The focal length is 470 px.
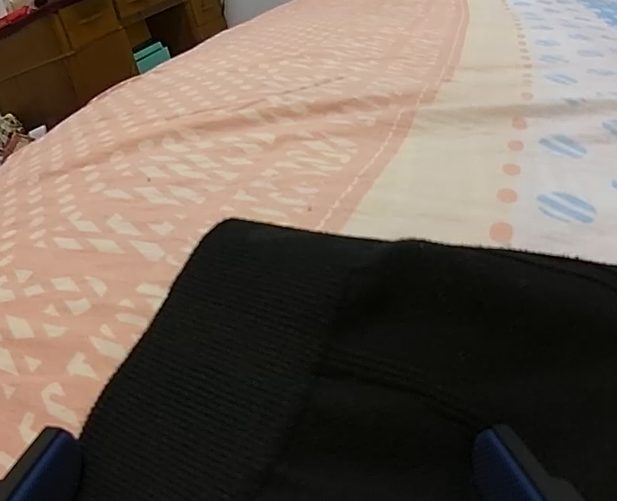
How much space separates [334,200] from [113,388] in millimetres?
138

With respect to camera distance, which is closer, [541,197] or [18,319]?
[18,319]

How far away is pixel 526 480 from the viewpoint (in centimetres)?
7.9

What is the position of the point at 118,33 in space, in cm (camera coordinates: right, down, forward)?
(-69.5, -84.3, 154.0)

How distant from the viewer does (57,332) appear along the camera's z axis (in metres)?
0.158

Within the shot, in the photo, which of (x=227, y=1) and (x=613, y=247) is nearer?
(x=613, y=247)

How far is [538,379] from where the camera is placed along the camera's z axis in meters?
0.111

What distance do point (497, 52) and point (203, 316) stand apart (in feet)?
1.376

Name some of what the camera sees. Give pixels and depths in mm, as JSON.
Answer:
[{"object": "wooden desk", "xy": [96, 36], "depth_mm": 1447}, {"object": "bed sheet", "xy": [287, 121], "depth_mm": 301}, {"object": "black pants", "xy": [477, 412], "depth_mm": 105}]

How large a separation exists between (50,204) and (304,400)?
0.742 feet

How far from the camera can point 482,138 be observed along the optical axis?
26.0cm

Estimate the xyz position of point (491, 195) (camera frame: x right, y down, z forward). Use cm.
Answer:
(8.7, -2.7, 21.1)

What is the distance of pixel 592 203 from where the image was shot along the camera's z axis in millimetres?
199

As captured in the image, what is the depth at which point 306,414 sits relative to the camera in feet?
0.335

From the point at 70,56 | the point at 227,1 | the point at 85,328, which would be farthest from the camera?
the point at 227,1

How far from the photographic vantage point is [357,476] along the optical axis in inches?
3.70

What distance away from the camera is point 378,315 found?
0.393ft

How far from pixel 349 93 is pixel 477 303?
250mm
